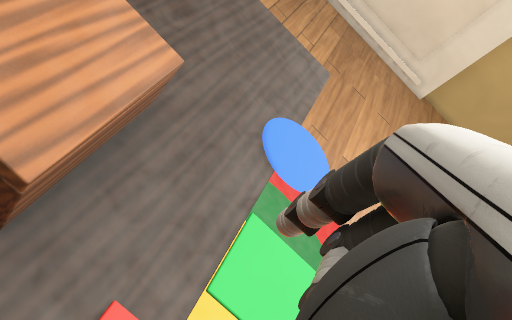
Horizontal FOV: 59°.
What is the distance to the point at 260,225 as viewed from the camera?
480 millimetres

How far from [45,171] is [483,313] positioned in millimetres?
278

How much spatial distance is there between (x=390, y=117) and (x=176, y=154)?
8.244 feet

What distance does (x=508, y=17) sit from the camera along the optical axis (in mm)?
2767

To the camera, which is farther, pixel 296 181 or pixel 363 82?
pixel 363 82

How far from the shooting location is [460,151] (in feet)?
0.319

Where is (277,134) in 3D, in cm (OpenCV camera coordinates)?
(2.8, -3.3, 58.5)

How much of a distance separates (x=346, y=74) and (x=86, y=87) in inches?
98.68

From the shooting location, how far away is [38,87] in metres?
0.311

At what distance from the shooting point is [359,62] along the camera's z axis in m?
2.919

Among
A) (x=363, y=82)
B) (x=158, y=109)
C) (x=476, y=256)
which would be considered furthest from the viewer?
(x=363, y=82)

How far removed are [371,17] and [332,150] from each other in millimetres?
1335

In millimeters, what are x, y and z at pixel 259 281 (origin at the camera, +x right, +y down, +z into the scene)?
(3, 118, 441)

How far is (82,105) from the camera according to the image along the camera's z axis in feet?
1.075

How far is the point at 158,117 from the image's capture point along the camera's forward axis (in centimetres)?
47.4

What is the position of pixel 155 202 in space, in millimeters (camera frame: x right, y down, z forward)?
(-93, 39, 418)

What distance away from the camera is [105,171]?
1.317 feet

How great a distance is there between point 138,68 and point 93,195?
0.114m

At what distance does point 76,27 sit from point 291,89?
363mm

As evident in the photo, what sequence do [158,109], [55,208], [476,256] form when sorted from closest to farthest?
1. [476,256]
2. [55,208]
3. [158,109]

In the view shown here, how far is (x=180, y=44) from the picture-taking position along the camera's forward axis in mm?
557

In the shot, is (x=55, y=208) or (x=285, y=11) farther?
(x=285, y=11)

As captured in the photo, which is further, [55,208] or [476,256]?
[55,208]
